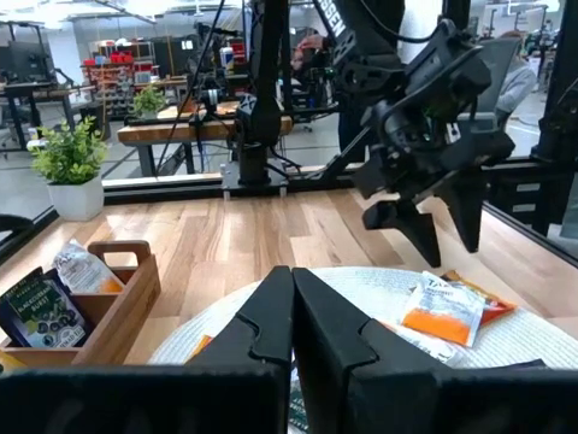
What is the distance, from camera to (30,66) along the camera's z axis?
3948 millimetres

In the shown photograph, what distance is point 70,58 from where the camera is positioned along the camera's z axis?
13.212ft

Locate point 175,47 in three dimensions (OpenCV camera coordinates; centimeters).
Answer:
(-115.7, -171.6, 388.1)

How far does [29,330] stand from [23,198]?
351.6cm

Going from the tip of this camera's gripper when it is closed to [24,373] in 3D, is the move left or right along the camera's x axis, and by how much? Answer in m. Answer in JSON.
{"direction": "left", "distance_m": 0.026}

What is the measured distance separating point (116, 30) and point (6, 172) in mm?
1892

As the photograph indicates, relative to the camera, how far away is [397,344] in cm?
6.6

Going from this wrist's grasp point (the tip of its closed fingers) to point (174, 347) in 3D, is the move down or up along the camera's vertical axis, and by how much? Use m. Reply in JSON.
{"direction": "down", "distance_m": 0.105}

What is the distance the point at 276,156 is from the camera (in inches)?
30.43

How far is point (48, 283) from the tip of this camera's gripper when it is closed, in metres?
0.319

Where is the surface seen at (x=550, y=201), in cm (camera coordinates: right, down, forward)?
(47.2, -2.7, 73.4)

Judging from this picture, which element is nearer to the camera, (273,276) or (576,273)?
(273,276)

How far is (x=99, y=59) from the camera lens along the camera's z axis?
3.879 metres

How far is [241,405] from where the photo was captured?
0.035 metres

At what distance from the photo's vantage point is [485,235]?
22.33 inches

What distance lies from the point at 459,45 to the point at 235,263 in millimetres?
355

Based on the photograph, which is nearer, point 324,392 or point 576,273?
point 324,392

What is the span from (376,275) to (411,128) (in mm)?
171

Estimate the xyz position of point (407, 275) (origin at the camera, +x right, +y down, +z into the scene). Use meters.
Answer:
(0.136, 0.067, 0.458)

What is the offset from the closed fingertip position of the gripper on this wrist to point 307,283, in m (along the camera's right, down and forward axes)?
(0.002, -0.004, -0.016)

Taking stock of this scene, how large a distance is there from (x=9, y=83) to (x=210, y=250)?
15.300 feet

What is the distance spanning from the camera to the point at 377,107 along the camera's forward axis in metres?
0.455

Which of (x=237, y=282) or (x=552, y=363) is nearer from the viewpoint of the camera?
(x=552, y=363)

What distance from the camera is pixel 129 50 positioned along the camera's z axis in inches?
152.50

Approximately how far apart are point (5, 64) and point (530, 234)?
4984mm

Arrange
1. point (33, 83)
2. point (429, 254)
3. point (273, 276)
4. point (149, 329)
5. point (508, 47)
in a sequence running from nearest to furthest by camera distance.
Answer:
point (273, 276)
point (149, 329)
point (429, 254)
point (508, 47)
point (33, 83)

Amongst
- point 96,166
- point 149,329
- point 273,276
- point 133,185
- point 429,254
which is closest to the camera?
point 273,276
